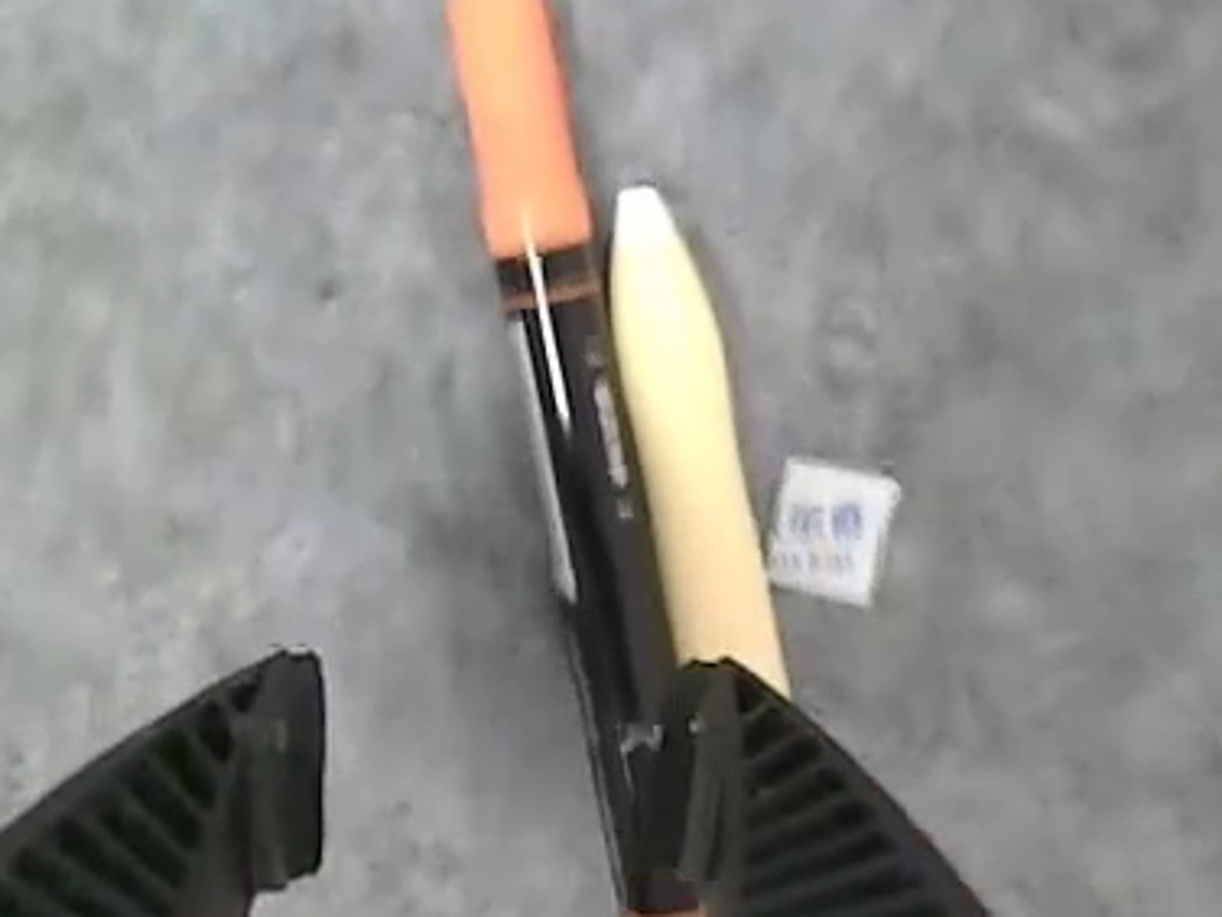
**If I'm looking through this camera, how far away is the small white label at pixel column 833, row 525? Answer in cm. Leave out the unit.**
15.9

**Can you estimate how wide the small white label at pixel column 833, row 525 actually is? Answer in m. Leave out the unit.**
0.013

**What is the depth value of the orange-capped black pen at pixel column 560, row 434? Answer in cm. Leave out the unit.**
14.7

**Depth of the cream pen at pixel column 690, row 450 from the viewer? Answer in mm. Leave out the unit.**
147

